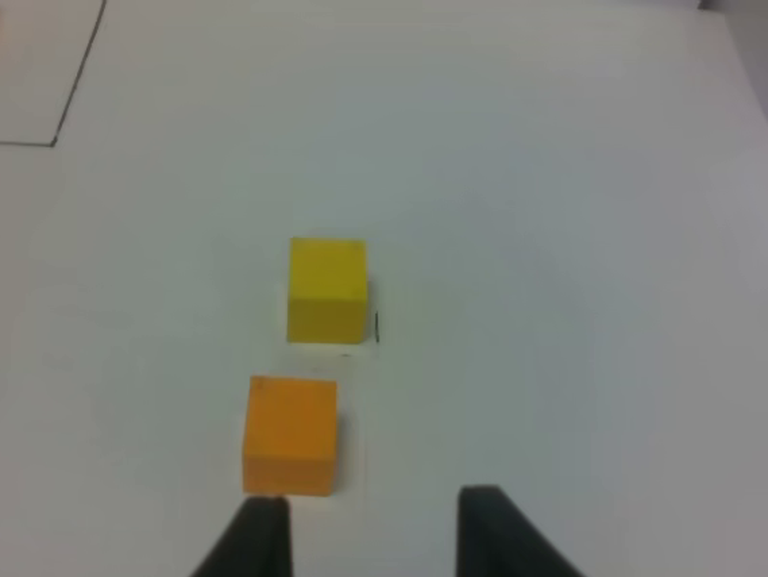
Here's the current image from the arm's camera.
Operator: Scanning upward from the bottom edge of the image, which of the orange block located at 289,445 or the yellow cube located at 328,284 do you hit first?
Robot: the orange block
Operator: If a horizontal line swept up the image from its bottom edge, which would it touch first, the orange block located at 289,445 or the yellow cube located at 328,284?
Robot: the orange block
